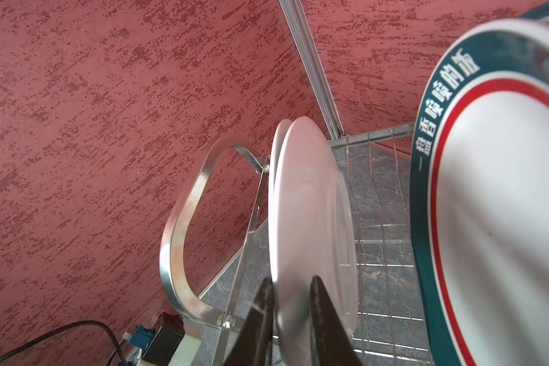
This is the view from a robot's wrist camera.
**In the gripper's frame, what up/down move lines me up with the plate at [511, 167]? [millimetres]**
Up by 36 mm.

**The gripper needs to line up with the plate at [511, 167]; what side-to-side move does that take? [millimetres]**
Right by 113 mm.

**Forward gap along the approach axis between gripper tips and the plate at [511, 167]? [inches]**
~1.4 in.

